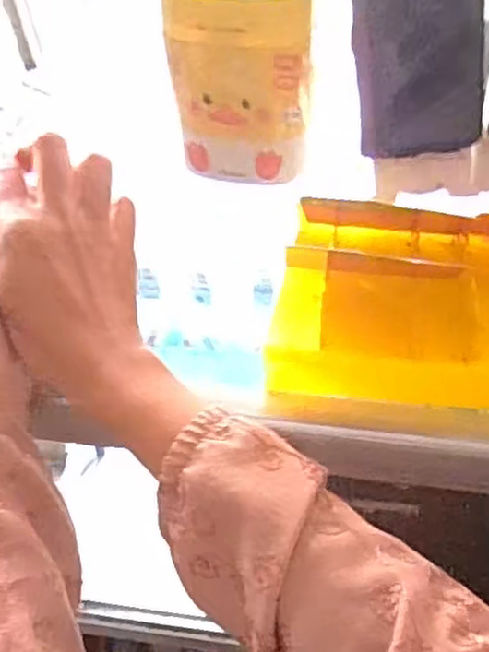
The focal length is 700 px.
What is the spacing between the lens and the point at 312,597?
0.994 feet

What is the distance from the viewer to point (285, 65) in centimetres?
48.9

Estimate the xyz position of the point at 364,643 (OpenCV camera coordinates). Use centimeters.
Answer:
(5.3, 14.0, 29.1)

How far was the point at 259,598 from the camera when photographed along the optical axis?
31.1cm

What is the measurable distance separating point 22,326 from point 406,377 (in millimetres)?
204

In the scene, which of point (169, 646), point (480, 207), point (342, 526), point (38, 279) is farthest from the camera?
point (169, 646)

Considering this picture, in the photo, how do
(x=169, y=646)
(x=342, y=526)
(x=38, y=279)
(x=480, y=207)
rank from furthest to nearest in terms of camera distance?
(x=169, y=646) > (x=480, y=207) > (x=38, y=279) > (x=342, y=526)

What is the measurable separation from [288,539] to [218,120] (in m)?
0.318

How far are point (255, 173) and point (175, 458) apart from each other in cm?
26.9

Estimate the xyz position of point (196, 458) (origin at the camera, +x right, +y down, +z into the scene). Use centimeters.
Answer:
(-2.3, 6.5, 33.4)

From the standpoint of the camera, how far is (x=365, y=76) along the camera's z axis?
488 mm

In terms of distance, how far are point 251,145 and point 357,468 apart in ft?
0.804

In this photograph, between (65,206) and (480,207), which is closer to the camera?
(65,206)

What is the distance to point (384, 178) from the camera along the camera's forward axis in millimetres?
513

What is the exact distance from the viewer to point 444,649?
0.277 m

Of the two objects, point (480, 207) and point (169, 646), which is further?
point (169, 646)

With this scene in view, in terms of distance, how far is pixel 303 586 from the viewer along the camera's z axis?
306 millimetres

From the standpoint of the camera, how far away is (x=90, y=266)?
38.6 cm

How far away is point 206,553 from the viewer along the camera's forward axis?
0.335 m

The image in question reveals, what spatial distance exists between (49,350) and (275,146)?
239 mm

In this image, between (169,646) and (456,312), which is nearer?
(456,312)

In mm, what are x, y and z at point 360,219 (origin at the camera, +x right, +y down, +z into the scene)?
(78, -70, 476)

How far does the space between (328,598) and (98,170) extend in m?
0.262
